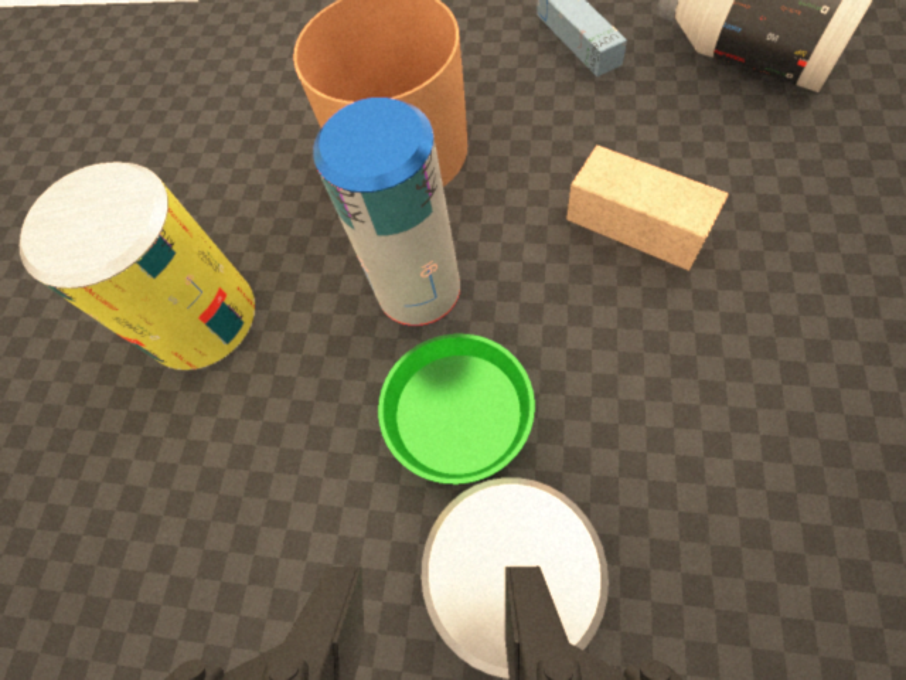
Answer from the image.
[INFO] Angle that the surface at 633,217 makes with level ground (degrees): 89
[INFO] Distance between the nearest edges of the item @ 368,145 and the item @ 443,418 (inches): 0.7
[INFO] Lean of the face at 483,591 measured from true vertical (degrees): 90
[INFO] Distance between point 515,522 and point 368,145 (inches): 7.1
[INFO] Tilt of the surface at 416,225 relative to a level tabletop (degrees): 90
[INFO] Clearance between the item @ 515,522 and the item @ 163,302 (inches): 6.7
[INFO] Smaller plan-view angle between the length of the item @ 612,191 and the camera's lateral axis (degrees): 32
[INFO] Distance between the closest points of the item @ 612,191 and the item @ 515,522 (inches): 6.5
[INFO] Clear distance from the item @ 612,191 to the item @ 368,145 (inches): 3.2
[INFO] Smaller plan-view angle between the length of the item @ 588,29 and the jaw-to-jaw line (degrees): 62
